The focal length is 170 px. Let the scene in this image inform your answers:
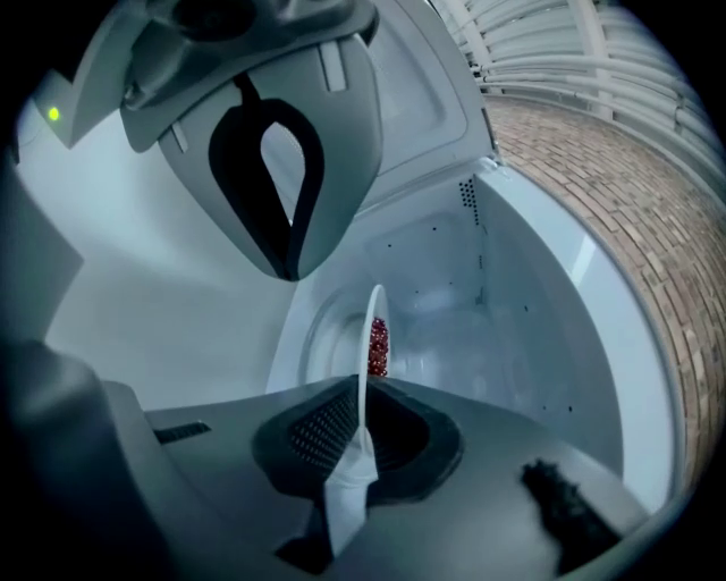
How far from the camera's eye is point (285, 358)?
13.1 cm

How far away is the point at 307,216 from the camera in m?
0.067

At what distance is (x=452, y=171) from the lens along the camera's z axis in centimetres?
12.7

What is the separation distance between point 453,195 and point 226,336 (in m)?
0.234

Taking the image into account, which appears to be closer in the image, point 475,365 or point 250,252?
point 250,252

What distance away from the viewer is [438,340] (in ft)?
0.999

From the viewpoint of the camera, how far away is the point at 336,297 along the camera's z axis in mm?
168

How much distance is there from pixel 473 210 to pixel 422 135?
0.283 ft

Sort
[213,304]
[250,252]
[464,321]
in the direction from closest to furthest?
[250,252], [213,304], [464,321]

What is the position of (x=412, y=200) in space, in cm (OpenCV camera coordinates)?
(4.7, -8.7, 15.3)

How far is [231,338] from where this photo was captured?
4.55 inches

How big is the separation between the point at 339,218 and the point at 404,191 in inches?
4.48

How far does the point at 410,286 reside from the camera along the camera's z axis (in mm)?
275

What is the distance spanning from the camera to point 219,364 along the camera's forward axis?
0.329ft

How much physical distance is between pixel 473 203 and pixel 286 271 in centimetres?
17.6

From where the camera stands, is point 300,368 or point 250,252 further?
point 300,368

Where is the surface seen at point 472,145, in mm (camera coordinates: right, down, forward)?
(93, -122, 106)
